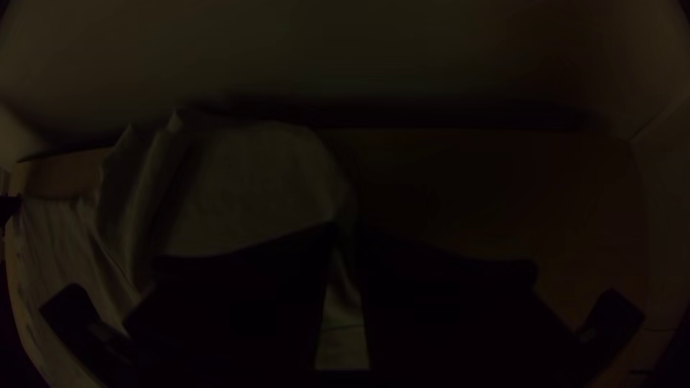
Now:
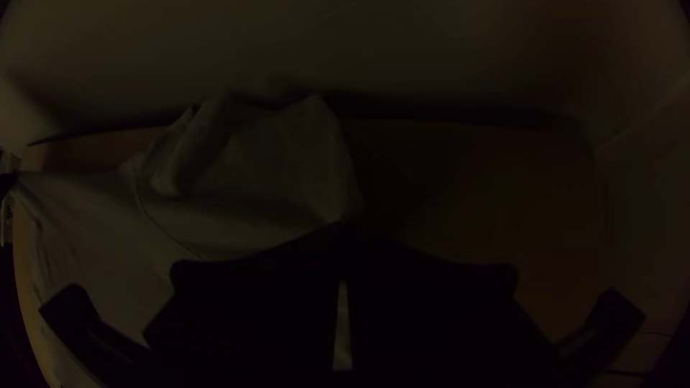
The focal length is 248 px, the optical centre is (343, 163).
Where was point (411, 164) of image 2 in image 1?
[471, 191]
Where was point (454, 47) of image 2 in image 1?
[515, 27]
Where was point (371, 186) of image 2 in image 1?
[420, 228]
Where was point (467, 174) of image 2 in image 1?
[535, 197]
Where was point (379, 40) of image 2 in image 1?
[423, 11]
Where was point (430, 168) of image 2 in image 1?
[495, 194]
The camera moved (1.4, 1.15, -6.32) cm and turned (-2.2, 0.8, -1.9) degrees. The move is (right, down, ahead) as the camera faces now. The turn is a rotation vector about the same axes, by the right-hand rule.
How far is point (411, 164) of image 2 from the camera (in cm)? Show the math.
In image 1: (471, 191)
Lens distortion: too large to triangulate
Depth ≈ 18.1 cm
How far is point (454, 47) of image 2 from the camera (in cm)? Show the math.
In image 1: (515, 27)
Lens distortion: too large to triangulate
Depth ≈ 16.0 cm
